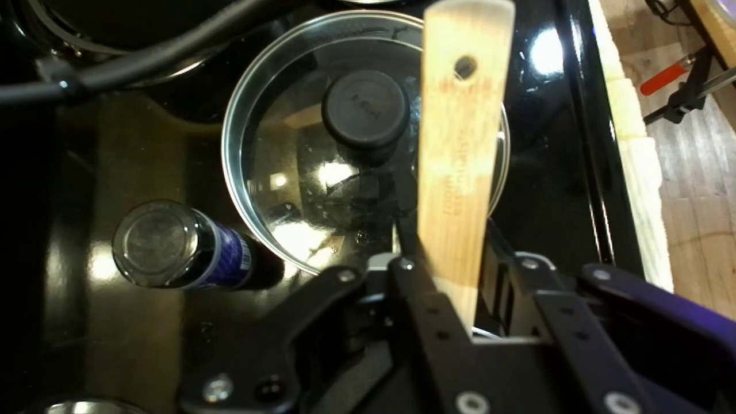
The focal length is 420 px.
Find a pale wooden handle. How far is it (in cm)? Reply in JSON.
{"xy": [468, 25], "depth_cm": 12.2}
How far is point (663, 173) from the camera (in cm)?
133.4
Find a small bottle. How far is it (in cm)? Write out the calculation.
Position in the image: (177, 252)
Endpoints: (182, 288), (185, 206)
Apparent span = sqrt((185 - 182)**2 + (288 - 206)**2) = 82 px
Physical span ~ 4.2 cm
Depth = focal length * physical span / apparent span = 420 * 4.2 / 82 = 21.5 cm
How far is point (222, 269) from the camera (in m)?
0.24
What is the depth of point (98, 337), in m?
0.31
